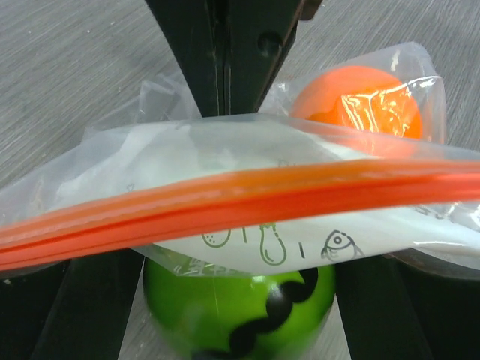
**distance gripper fingertips→the green fruit near (253,318)? (Unit: centimeters)**
Approx. 6.1 centimeters.

